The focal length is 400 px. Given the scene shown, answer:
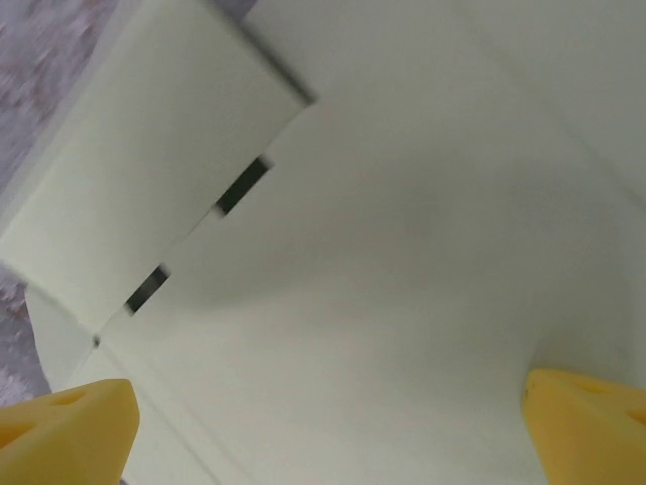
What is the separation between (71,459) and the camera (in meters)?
0.072

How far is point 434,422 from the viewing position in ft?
0.361

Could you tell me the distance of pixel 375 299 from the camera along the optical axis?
10.8 centimetres

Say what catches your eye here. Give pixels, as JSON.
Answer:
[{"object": "sheet", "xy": [384, 254]}]

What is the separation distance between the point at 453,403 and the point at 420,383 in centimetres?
1.0

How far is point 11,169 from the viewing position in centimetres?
15.2

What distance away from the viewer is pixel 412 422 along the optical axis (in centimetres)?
11.2

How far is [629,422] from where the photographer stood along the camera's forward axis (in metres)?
0.065

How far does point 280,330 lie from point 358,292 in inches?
1.07

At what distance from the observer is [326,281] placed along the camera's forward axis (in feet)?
0.365

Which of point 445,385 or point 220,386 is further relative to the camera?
point 220,386

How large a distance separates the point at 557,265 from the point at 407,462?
0.228 ft

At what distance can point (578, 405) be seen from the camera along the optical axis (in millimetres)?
74

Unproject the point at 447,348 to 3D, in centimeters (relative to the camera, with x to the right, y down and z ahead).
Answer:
(3.3, 2.8, 10.6)

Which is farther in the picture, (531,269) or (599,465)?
(531,269)

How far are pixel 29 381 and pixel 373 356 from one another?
15.1cm

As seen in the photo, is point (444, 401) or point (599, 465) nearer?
point (599, 465)

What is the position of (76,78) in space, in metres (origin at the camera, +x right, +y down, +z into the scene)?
(-0.089, -0.059, 0.140)
